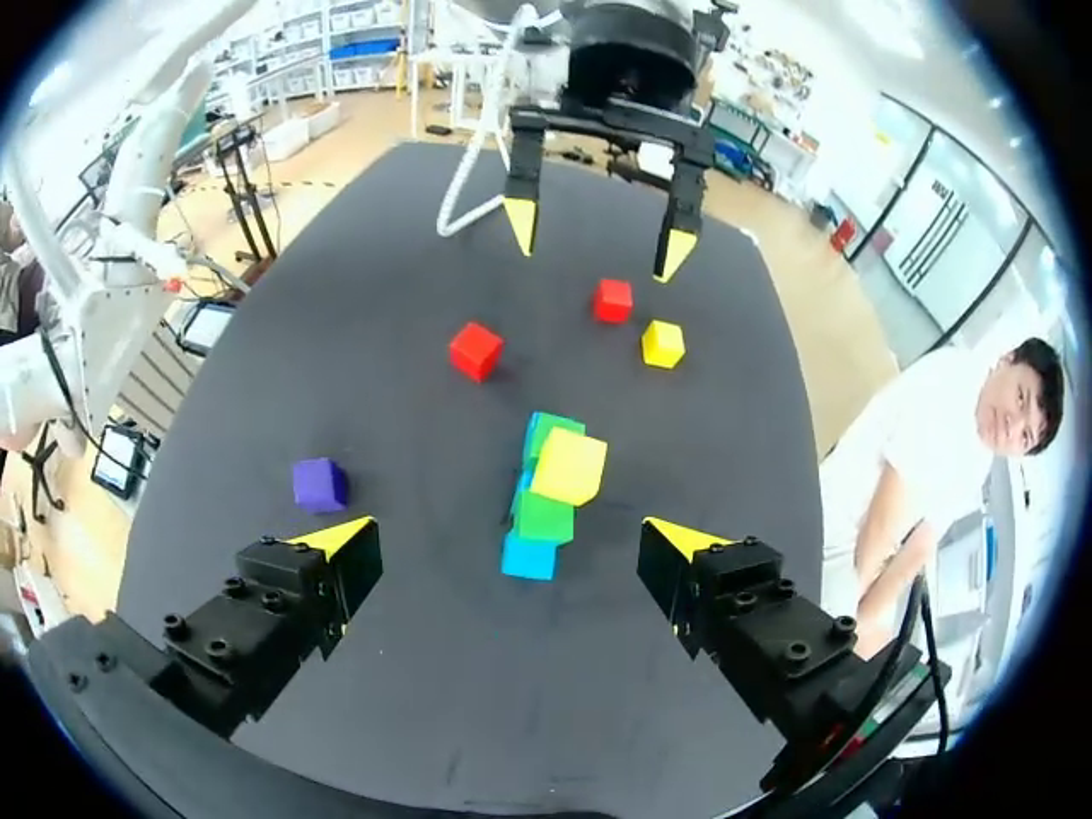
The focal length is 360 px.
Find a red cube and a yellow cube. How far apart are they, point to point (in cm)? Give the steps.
Red cube: pixel (475, 348), depth ~ 27.7 cm
Yellow cube: pixel (570, 461), depth ~ 18.0 cm
Gap in the image plane ~ 9.3 cm
Depth gap = 27.7 - 18.0 = 9.7 cm
Straight-line distance = sqrt(gap in the image plane**2 + depth gap**2) = sqrt(9.3**2 + 9.7**2) = 13.4 cm
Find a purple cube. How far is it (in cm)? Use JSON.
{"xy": [319, 485], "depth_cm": 20.5}
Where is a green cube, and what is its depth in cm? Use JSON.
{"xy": [543, 519], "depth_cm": 19.1}
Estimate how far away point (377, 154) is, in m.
1.891
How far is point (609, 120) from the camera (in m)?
0.166
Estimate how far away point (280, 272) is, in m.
0.326
